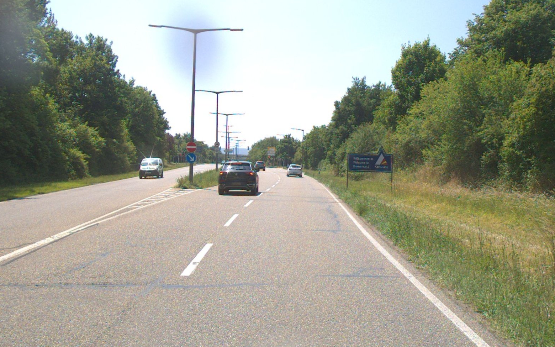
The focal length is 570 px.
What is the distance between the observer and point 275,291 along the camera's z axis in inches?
272

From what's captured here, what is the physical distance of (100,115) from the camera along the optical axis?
60722mm

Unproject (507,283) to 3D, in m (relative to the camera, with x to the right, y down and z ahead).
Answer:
(2.84, 1.30, 7.04)

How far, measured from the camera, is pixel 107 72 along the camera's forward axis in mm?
64562

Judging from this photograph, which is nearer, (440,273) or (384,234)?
(440,273)

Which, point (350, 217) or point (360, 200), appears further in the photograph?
point (360, 200)

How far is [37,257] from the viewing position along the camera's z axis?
30.6 ft

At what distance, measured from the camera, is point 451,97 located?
3348 centimetres

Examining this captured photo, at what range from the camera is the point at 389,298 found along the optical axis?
6595 millimetres

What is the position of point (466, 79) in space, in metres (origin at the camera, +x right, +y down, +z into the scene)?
(11.18, -5.28, 33.40)

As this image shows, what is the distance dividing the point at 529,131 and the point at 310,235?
740 inches

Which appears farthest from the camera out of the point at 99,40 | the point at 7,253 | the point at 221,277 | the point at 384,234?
the point at 99,40

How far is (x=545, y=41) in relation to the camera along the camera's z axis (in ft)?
134

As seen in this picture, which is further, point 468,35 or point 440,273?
point 468,35

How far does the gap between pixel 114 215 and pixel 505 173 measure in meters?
21.0

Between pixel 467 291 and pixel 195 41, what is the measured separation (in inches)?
1152

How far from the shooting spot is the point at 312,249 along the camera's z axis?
10214mm

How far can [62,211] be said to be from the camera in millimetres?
17698

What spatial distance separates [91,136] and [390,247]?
48751 millimetres

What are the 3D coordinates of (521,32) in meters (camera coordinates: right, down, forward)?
(17.04, -9.41, 39.34)

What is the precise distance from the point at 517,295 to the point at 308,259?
3585mm

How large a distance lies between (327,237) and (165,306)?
6.10 meters

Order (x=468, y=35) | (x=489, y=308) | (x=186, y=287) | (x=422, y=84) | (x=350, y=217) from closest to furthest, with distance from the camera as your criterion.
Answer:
1. (x=489, y=308)
2. (x=186, y=287)
3. (x=350, y=217)
4. (x=468, y=35)
5. (x=422, y=84)
